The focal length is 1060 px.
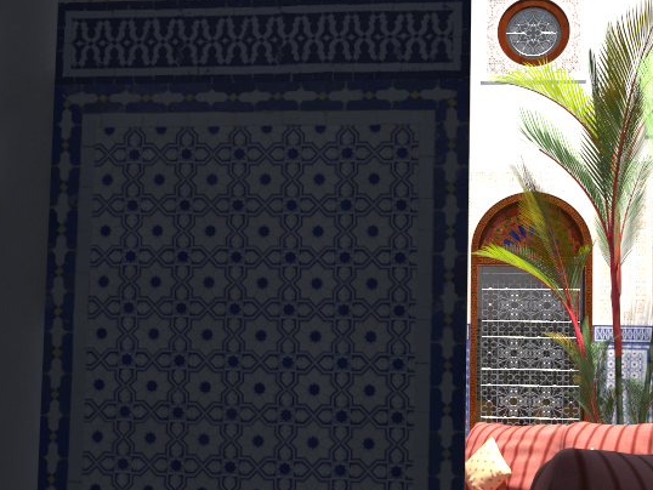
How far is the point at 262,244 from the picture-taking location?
118 cm

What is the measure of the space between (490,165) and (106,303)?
4805 millimetres

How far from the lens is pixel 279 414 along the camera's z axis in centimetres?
115

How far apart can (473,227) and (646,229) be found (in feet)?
2.99

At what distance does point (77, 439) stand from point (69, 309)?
0.15 m

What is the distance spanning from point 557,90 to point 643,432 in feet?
5.89

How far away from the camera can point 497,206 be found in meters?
5.80

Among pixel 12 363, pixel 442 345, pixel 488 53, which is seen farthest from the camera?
pixel 488 53

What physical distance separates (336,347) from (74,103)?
1.35ft

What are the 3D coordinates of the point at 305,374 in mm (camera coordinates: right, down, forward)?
(-23, 141, 1151)

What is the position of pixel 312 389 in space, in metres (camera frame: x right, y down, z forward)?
(-0.02, 0.16, 1.15)

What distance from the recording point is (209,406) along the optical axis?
1.16 m

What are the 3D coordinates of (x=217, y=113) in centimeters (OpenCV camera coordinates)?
(-12, -15, 121)

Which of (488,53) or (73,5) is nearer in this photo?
(73,5)

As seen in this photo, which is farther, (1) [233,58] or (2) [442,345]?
(1) [233,58]

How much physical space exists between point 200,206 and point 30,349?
26cm

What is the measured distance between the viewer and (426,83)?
3.88ft

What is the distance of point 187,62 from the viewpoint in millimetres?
1223

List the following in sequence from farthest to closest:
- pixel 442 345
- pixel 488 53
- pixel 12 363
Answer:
1. pixel 488 53
2. pixel 12 363
3. pixel 442 345

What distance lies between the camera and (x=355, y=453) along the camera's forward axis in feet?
3.71

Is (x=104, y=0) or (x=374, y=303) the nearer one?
(x=374, y=303)

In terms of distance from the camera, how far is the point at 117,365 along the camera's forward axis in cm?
118

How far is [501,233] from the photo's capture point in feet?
19.0
